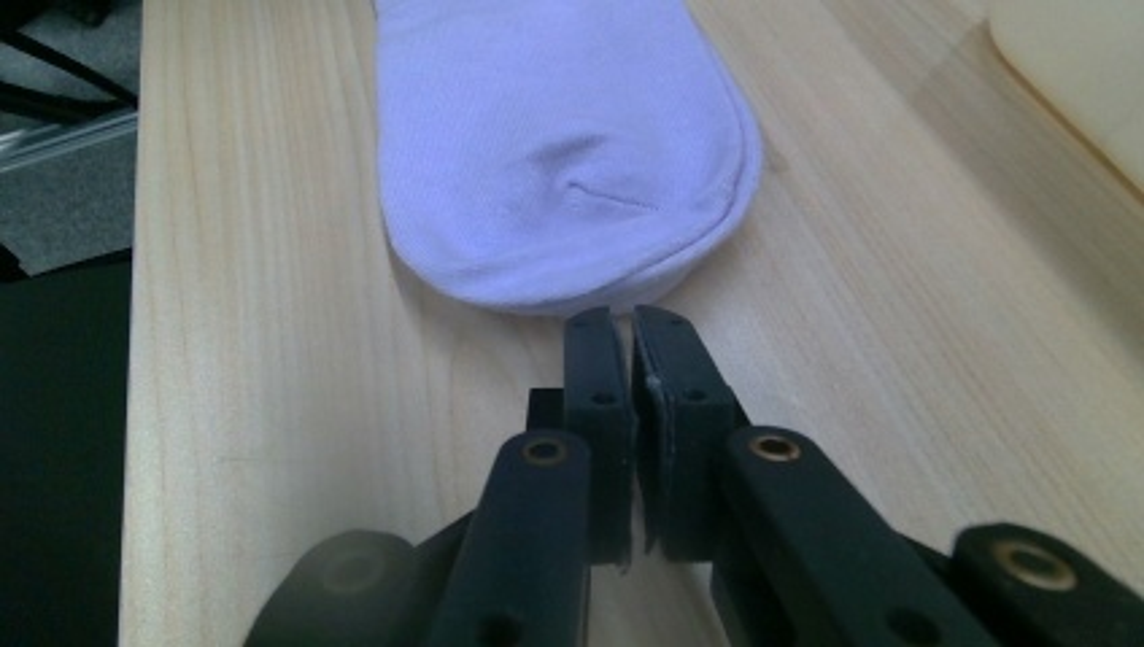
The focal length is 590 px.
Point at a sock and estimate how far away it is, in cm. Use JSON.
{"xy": [567, 149], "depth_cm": 12.6}
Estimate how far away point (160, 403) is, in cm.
12.0
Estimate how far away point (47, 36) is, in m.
1.195
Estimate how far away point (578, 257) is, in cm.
10.7
